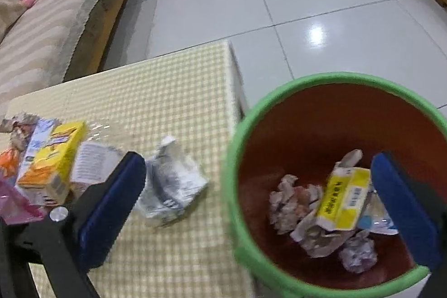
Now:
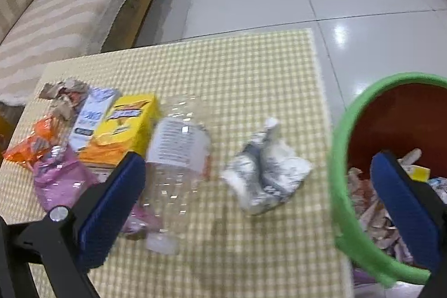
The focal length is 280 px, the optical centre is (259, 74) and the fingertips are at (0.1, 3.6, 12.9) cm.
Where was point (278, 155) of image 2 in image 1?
[181, 169]
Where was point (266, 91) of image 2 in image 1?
[185, 107]
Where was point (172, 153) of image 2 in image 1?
[87, 173]
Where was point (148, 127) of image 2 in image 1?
[74, 150]
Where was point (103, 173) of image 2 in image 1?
[38, 193]
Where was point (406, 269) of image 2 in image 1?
[302, 287]
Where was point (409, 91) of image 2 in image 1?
[324, 93]
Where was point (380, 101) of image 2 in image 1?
[285, 108]
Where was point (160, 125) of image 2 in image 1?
[79, 148]
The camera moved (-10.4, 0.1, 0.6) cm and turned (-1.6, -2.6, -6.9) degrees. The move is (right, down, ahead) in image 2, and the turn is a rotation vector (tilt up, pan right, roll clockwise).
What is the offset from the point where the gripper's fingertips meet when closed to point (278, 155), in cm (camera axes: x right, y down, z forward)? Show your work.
Match in image 1: (181, 169)
Lens distortion: too large to triangulate
Depth by eye ≈ 28.8 cm
Right of the camera ≈ 2.0 cm
Down from the camera ≈ 8.6 cm
From the fingertips = (right, down, depth) - fingertips = (2.0, 8.6, 28.8) - (0.1, 3.6, 12.9) = (1.9, 5.0, 15.9) cm
Between the fingers? no
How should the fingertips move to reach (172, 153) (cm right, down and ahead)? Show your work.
Match in image 1: (87, 173)
Lens distortion: too large to triangulate
Depth by eye ≈ 25.6 cm
Right of the camera ≈ -8.5 cm
Down from the camera ≈ 7.7 cm
From the fingertips = (right, down, depth) - fingertips = (-8.5, 7.7, 25.6) - (0.1, 3.6, 12.9) = (-8.6, 4.1, 12.7) cm
Between the fingers? no
